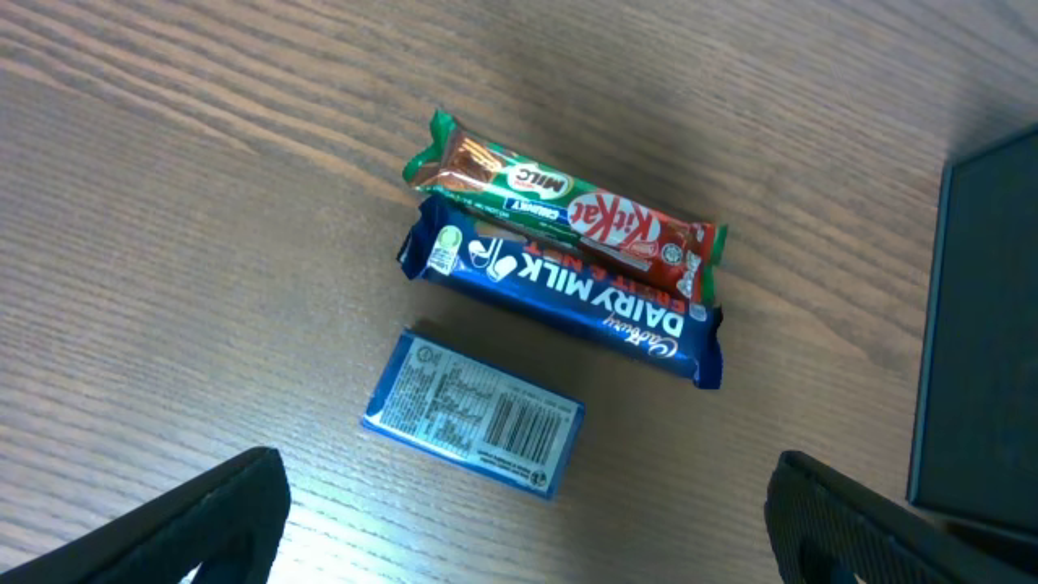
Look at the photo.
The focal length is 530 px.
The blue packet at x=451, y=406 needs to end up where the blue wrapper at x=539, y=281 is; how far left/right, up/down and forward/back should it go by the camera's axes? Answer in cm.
3.3 to the right, then 4.7 up, then 2.0 forward

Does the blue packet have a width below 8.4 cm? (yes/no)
yes

